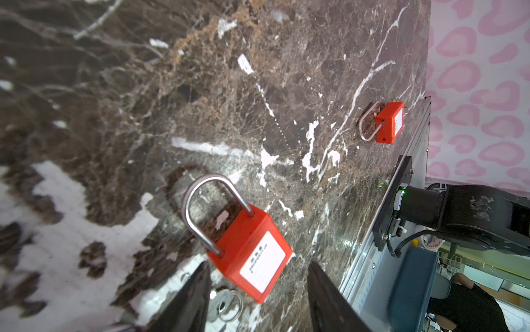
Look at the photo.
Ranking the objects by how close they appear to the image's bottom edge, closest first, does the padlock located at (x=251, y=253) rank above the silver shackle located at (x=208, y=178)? yes
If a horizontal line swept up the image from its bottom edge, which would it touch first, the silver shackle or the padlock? the padlock
